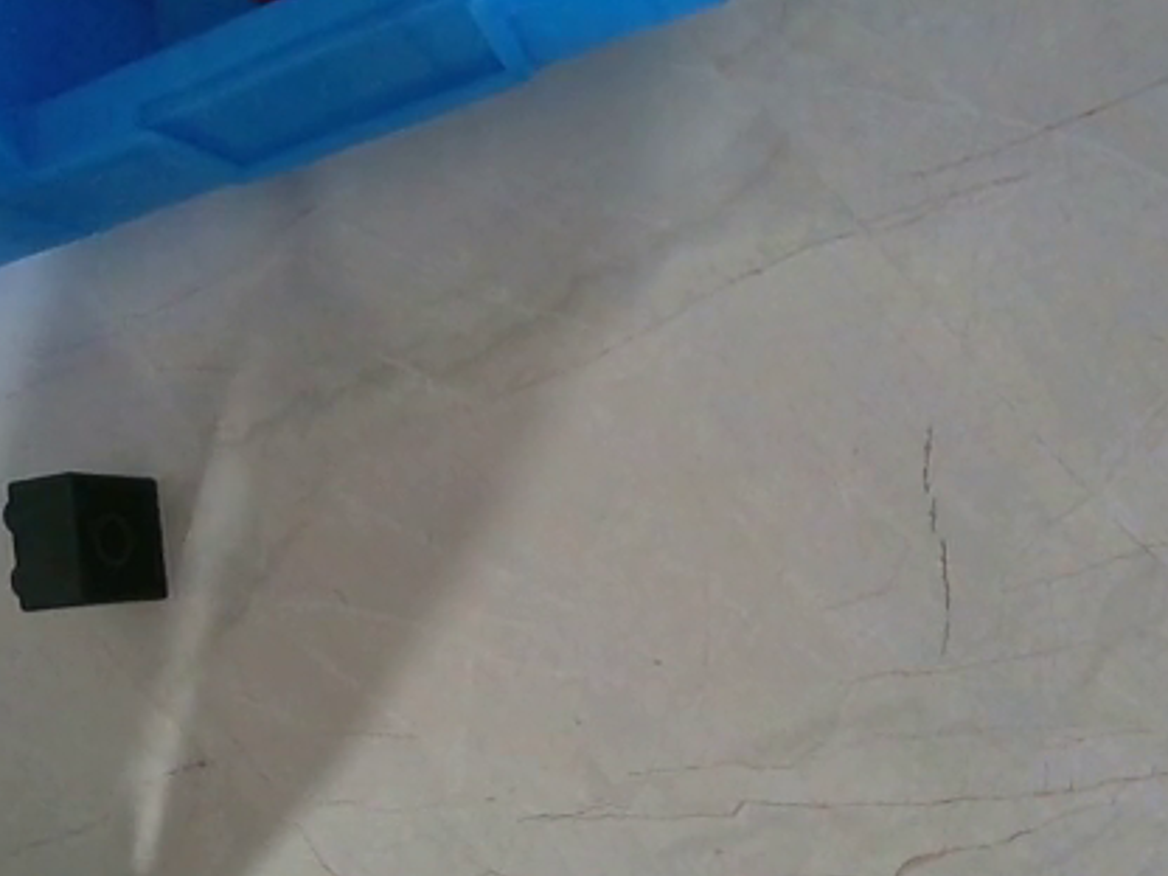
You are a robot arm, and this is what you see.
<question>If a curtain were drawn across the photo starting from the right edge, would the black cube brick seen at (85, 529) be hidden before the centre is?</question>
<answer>no</answer>
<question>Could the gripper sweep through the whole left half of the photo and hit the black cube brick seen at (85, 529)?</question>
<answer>yes</answer>
